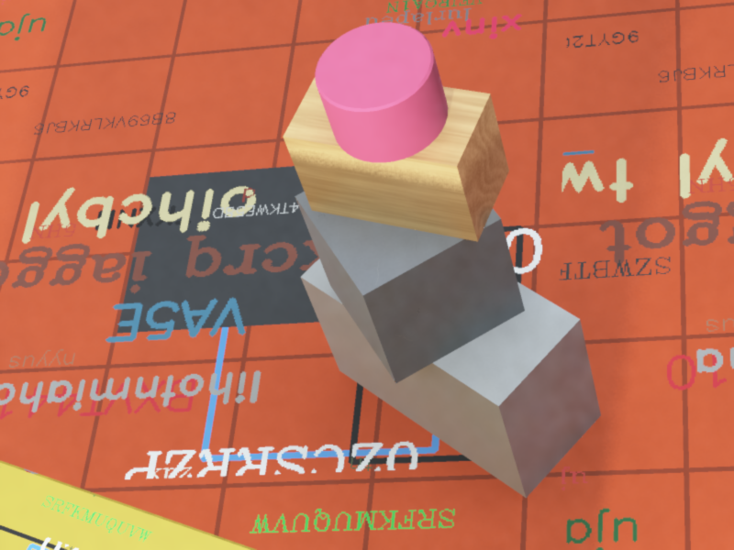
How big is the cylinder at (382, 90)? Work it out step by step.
Physical size ≈ 3.8 cm
Opposite edges: (360, 26), (406, 158)
Apparent size = √((406 − 360)² + (158 − 26)²) = 140 px
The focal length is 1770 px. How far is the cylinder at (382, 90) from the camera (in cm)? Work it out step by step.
Distance from the camera = focal length × physical size ÷ apparent size = 1770 × 3.8 ÷ 140 = 48.0 cm
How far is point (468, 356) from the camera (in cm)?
52.9
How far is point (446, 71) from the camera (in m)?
0.676
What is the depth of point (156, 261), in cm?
65.1
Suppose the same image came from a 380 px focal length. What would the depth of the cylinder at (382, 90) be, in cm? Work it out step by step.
Distance from the camera = focal length × physical size ÷ apparent size = 380 × 3.8 ÷ 140 = 10.3 cm
